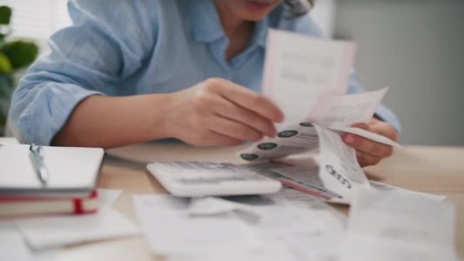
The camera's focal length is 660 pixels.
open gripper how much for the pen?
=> approximately 11 mm
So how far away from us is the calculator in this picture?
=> approximately 703 mm
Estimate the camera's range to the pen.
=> approximately 685 mm
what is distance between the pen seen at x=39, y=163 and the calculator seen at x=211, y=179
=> approximately 180 mm
